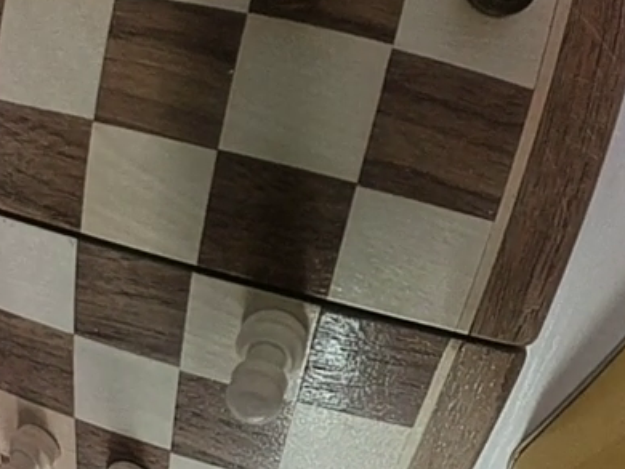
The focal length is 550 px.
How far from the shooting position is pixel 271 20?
0.11 meters

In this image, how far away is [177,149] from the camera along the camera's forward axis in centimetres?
11.8

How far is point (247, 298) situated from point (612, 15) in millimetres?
104

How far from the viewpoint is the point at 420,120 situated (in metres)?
0.11

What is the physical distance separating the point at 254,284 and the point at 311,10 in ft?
0.20

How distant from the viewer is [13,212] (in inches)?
5.00

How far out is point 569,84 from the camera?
104 millimetres

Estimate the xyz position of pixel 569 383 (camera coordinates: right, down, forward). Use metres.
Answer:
(0.079, 0.046, 0.154)

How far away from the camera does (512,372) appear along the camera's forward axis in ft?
0.41

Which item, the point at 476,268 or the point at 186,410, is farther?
the point at 186,410

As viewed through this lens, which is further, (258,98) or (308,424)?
(308,424)

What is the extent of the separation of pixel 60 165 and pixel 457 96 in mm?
92

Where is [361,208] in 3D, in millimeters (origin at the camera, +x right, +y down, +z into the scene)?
(10, -5, 118)

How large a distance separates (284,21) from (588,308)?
4.49 inches

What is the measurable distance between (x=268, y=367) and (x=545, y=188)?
0.232 ft

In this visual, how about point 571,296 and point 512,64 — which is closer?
point 512,64

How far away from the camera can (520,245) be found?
0.380 ft

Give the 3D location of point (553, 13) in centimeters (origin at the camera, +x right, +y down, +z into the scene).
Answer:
(5.0, -4.6, 10.0)

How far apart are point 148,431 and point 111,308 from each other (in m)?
0.04

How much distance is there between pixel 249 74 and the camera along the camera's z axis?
11.1 cm

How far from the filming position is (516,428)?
160 millimetres
